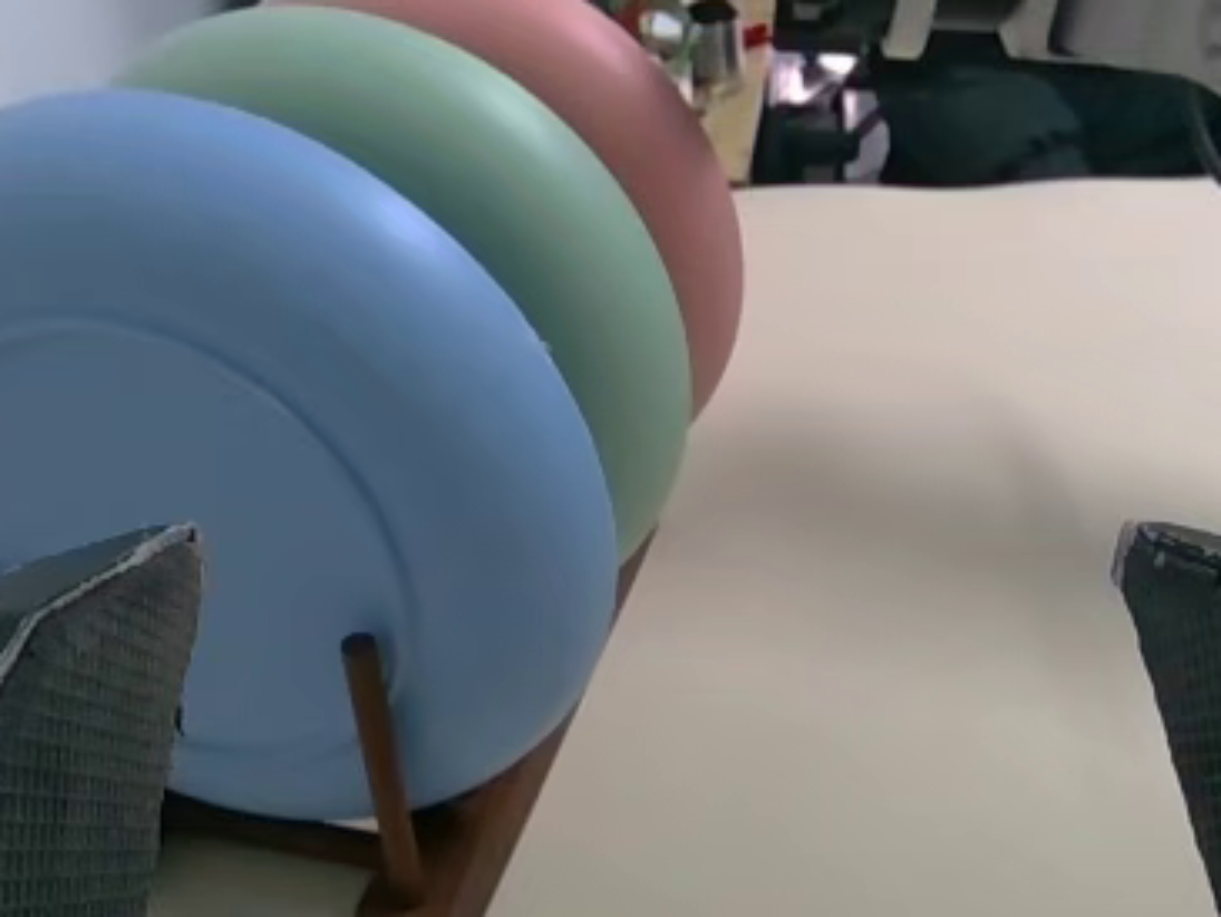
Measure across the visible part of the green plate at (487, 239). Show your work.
True size ≈ 14.9 cm
Opposite edges: (246, 10), (685, 427)
Size in pixels = √((685 - 246)² + (427 - 10)²) = 605 px
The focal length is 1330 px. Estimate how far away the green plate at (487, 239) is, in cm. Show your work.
Depth = focal length · true size / size in pixels = 1330 · 14.9 / 605 = 32.8 cm
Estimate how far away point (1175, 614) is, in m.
0.095
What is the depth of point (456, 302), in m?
0.249
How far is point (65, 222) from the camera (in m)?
0.252
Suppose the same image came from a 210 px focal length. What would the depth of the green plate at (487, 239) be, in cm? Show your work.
Depth = focal length · true size / size in pixels = 210 · 14.9 / 605 = 5.2 cm
